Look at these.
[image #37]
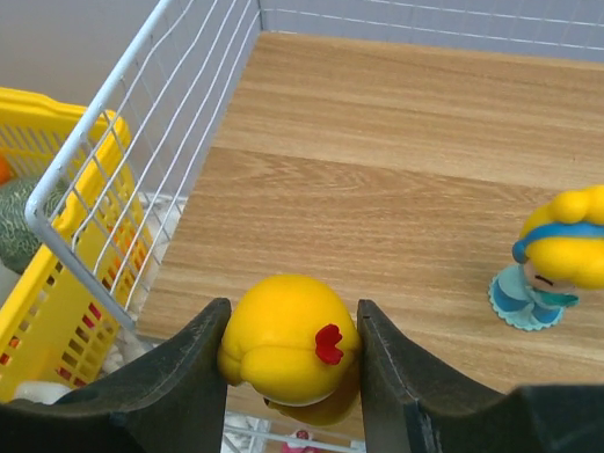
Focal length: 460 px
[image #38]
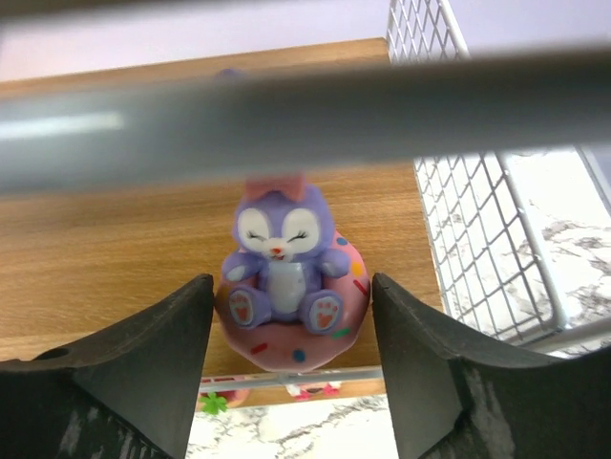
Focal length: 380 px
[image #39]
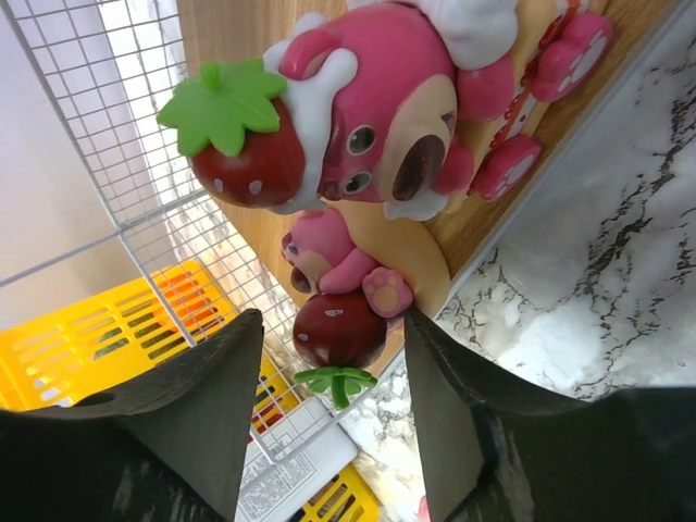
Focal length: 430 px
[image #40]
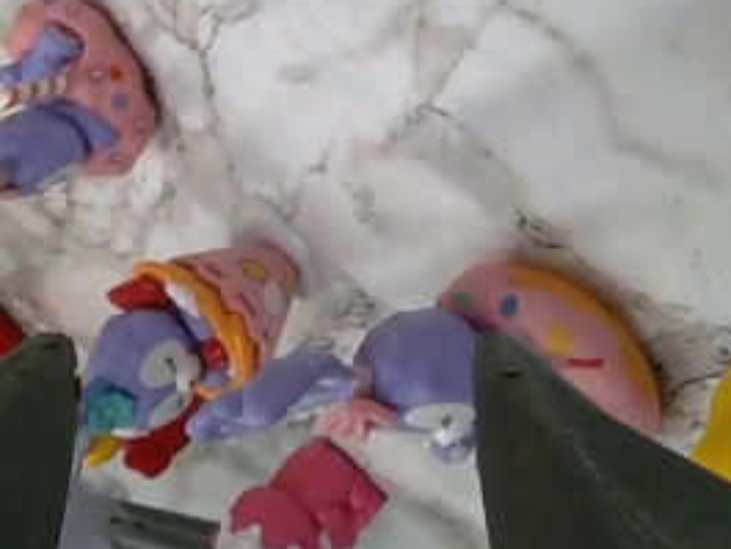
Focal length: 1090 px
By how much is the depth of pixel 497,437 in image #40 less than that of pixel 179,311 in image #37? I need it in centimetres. 4.1
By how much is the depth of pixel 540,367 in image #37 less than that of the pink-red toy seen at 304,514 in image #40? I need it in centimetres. 24.7
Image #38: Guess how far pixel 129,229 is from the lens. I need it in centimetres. 18.6
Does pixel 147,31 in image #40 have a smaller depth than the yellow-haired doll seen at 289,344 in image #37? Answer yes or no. No.
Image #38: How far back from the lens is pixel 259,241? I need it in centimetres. 12.4
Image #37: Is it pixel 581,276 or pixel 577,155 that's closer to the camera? pixel 581,276
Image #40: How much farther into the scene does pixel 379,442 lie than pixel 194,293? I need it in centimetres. 7.9
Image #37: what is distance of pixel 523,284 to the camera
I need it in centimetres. 14.9
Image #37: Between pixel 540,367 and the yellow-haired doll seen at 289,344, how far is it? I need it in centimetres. 9.6
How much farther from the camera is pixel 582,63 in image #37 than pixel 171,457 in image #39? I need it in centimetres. 17.0
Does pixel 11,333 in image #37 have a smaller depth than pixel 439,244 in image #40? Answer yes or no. No.
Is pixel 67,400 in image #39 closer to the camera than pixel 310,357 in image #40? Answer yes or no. No.
